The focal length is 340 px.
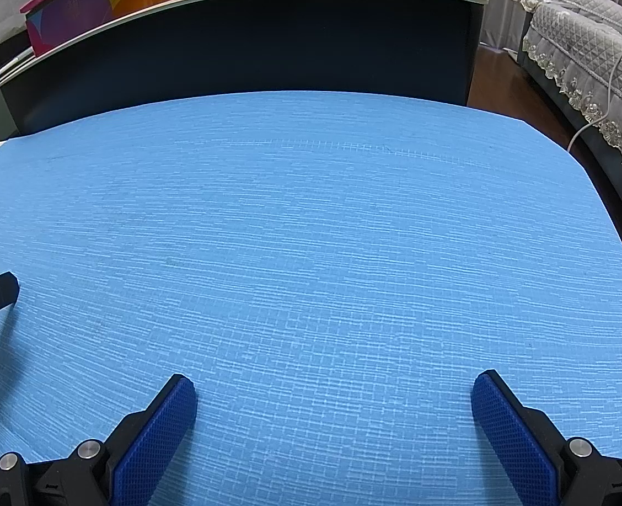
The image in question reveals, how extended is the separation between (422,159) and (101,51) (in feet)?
1.07

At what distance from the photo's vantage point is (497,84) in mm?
1128

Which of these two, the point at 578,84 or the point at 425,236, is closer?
the point at 425,236

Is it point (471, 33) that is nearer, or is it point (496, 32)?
point (471, 33)

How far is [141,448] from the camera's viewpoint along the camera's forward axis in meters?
0.07

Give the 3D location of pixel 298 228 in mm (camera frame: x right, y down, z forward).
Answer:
(-6, -12, 161)

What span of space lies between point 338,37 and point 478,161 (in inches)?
5.57

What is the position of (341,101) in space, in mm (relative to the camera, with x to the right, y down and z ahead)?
(22, -117, 243)

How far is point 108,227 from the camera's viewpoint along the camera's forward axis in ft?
0.58

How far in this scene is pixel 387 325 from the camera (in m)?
0.12

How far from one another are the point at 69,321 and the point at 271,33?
24.5 cm

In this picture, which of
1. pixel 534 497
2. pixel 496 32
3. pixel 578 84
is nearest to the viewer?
pixel 534 497

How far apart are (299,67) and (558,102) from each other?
1.11 m

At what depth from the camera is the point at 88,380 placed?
115mm

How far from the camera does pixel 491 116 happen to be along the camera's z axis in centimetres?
23.0

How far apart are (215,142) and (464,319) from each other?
0.19m

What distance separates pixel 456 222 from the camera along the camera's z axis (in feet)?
0.52

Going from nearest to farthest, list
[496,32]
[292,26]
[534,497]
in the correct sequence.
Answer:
[534,497] → [292,26] → [496,32]

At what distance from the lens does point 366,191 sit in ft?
0.58

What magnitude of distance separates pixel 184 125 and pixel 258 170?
0.340 ft

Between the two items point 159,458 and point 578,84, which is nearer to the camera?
point 159,458

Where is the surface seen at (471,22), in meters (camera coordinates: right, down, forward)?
(0.113, -0.175, 0.188)

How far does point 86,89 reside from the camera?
0.29 meters
